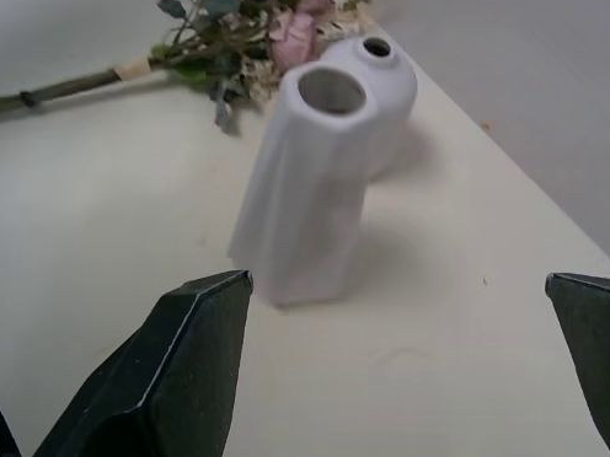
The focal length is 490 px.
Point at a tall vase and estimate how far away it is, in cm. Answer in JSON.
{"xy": [298, 222], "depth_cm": 24.5}
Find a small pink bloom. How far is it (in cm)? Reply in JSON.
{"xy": [292, 32], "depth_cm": 36.2}
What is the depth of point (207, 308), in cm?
7.6
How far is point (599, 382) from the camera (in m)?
0.087
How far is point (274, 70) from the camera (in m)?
0.391
